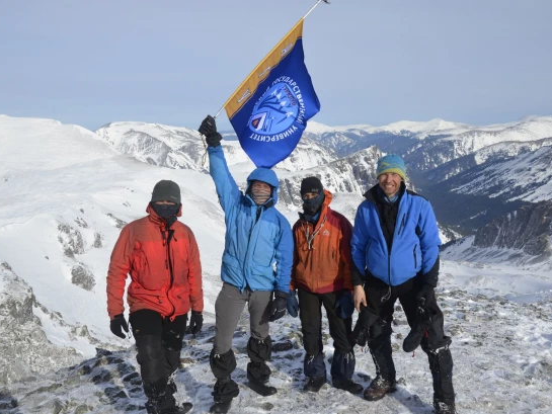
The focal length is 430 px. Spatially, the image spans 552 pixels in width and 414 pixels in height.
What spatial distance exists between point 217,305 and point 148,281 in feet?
4.66

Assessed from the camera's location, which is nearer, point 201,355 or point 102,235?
point 201,355

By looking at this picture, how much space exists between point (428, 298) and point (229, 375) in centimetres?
346

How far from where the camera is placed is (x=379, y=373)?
7281 mm

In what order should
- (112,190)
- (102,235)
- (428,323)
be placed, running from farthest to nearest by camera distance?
(112,190), (102,235), (428,323)

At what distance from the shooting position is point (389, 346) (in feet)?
23.7

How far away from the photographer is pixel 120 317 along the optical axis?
20.5 ft

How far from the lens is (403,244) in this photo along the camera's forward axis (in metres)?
6.45

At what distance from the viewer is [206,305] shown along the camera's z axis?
4165 centimetres

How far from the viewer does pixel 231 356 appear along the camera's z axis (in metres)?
7.18

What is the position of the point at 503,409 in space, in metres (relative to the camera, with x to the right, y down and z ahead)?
(3.66, 3.25, 6.93)

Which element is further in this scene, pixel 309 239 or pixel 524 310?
pixel 524 310

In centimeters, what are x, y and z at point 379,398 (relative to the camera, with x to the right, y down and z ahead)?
(172, 319, 717)

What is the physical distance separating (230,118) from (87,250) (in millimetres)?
41649

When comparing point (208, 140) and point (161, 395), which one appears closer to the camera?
point (161, 395)

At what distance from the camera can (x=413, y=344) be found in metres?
6.39

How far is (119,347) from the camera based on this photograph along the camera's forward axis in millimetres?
27302

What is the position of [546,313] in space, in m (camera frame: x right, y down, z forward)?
(9.26, 3.64, 14.80)

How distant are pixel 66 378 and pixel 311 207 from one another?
7475 mm

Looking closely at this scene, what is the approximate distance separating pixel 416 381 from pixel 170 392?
14.7ft

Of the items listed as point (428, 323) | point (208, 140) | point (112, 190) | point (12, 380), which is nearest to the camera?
point (428, 323)

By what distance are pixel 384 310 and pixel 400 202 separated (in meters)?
1.78

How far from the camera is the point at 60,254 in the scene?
40006 mm
